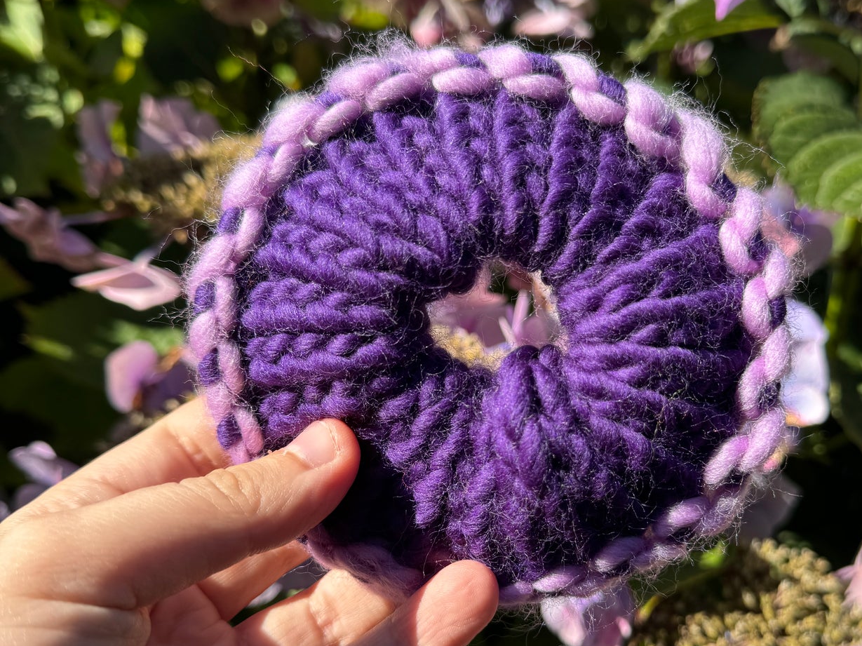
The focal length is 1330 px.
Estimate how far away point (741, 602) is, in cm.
29.7
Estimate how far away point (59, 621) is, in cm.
24.0
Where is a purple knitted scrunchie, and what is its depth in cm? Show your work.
Location: (548, 409)
Edge pixels: (227, 186), (783, 446)
Size in pixels = √((783 − 227)² + (446 − 186)²) = 614 px
Real size ≈ 11.3 cm
Distance from the camera = focal length × real size / size in pixels = 1330 × 11.3 / 614 = 24.5 cm
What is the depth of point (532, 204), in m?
0.244
